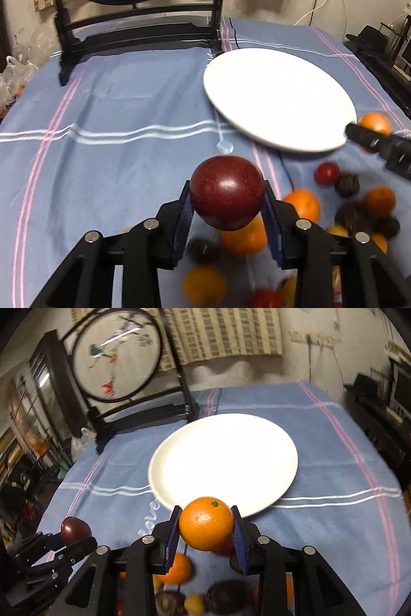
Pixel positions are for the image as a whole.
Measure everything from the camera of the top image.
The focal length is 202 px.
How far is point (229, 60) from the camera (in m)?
0.345
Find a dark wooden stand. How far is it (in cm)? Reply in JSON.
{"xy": [137, 36], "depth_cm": 35.7}
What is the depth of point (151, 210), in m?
0.186
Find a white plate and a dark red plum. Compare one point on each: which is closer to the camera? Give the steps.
White plate: at (278, 98), depth ≈ 32.4 cm
Dark red plum: at (227, 193), depth ≈ 9.0 cm
Compare the depths: 9.0 < 32.4
Closer: dark red plum
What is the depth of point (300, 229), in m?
0.068
